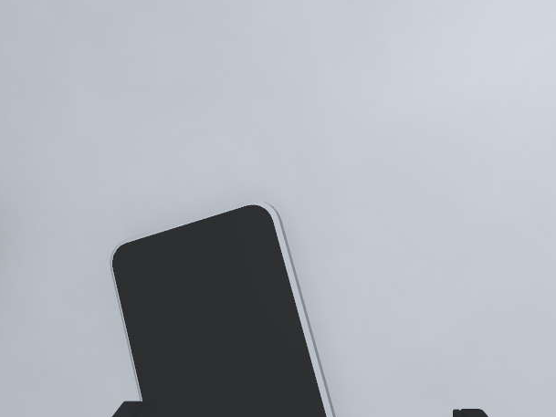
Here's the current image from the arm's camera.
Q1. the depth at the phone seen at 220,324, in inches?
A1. 7.9 in

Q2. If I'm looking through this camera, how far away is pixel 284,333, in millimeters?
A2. 195 mm

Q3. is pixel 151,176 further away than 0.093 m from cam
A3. yes

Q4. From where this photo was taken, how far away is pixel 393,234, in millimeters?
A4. 197 mm

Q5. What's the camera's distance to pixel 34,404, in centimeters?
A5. 22.6 cm

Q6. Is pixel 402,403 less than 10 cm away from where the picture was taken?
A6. no

